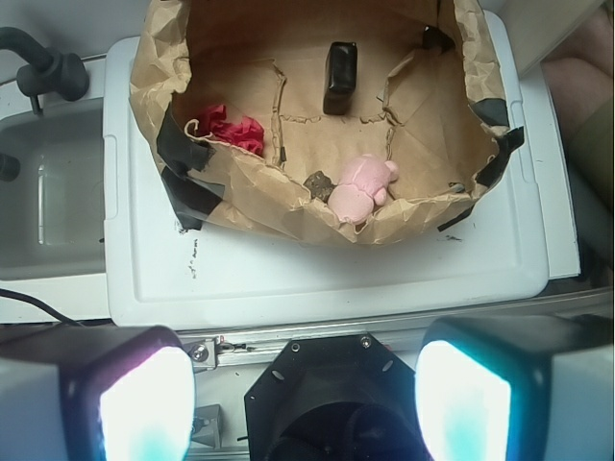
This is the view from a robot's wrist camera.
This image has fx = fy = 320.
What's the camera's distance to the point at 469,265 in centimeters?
about 27.7 cm
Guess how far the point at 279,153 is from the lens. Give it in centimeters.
about 29.2 cm
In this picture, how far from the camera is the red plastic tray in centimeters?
There isn't a red plastic tray in this view.
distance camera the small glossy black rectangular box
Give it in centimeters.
about 26.0 cm
